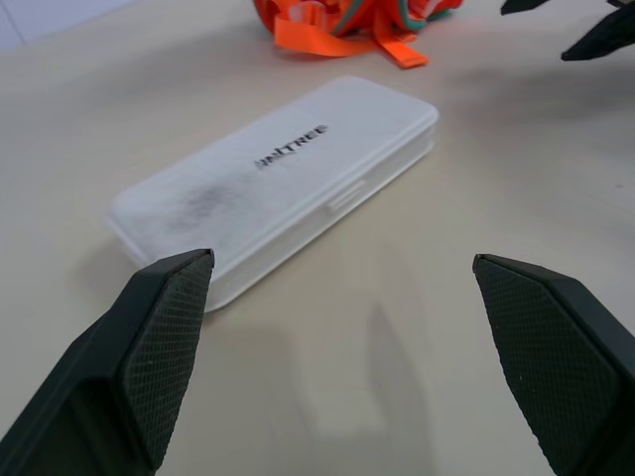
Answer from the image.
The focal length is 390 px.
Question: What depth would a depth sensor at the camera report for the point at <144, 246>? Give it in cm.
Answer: Roughly 16.7 centimetres.

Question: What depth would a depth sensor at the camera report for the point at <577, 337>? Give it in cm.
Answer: Roughly 6.4 centimetres.

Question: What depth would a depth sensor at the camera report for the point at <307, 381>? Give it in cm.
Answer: Roughly 15.0 centimetres.

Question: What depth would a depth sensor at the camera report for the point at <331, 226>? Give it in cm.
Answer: Roughly 20.4 centimetres.

